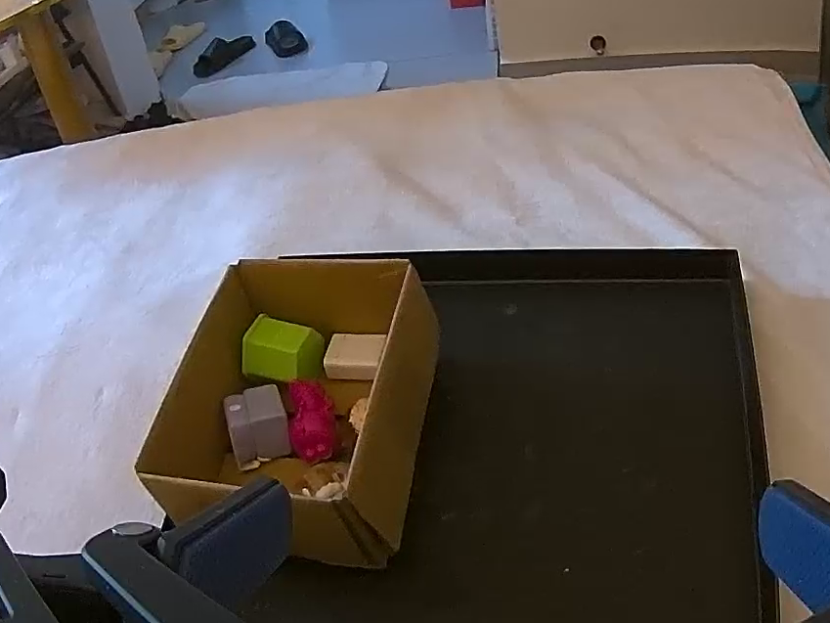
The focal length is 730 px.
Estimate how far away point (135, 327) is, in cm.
62.6
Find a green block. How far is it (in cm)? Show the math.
Position in the image: (280, 345)
Opposite edges: (278, 384), (286, 321)
Size in the image = √((286 - 278)² + (384 - 321)²) = 64 px
Real size ≈ 4.7 cm
Depth = focal length · real size / size in the image = 730 · 4.7 / 64 = 53.6 cm
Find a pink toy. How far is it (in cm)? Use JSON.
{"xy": [312, 420], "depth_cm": 48.4}
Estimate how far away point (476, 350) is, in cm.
56.2
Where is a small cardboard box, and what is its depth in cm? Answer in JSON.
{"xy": [404, 387], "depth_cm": 46.2}
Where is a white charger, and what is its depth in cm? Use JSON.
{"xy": [354, 353], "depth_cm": 53.3}
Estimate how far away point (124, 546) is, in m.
0.080
